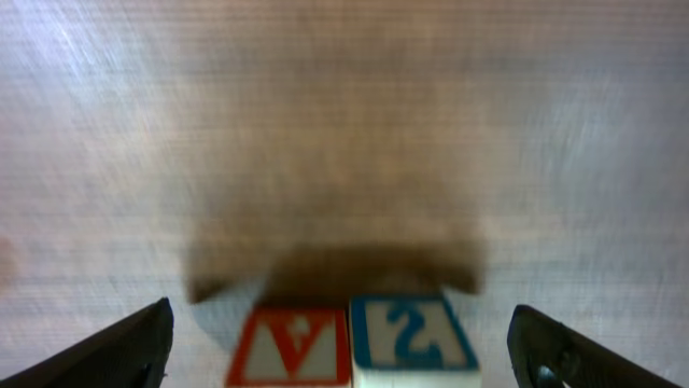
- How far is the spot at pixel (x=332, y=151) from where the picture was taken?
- 90mm
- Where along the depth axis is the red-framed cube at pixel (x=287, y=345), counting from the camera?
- 88mm
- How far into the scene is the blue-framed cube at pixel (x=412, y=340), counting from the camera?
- 84mm
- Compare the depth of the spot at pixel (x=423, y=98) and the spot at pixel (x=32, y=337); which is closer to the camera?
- the spot at pixel (x=423, y=98)
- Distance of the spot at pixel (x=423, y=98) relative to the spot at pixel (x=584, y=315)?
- 86mm
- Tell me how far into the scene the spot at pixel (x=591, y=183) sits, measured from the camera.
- 94mm
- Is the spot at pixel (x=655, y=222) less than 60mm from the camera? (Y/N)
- N
